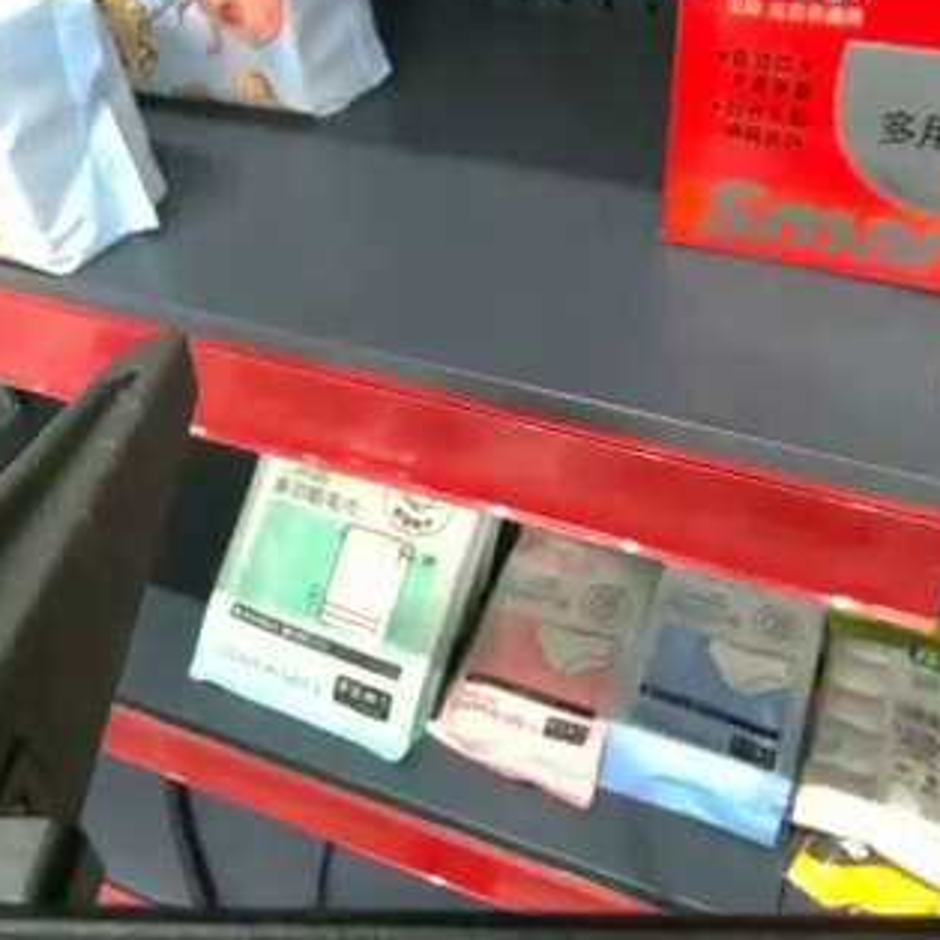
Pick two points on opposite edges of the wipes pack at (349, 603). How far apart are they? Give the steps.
Physical size ≈ 17.3 cm
Edges: (230, 559), (451, 642)
Apparent size = √((451 − 230)² + (642 − 559)²) = 236 px
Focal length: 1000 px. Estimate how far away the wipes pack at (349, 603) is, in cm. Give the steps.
Depth = focal length × physical size ÷ apparent size = 1000 × 17.3 ÷ 236 = 73.3 cm
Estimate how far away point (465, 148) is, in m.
0.456
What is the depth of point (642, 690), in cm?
65.7
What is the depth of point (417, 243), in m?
0.405
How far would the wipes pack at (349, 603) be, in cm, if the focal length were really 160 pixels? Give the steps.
Depth = focal length × physical size ÷ apparent size = 160 × 17.3 ÷ 236 = 11.7 cm
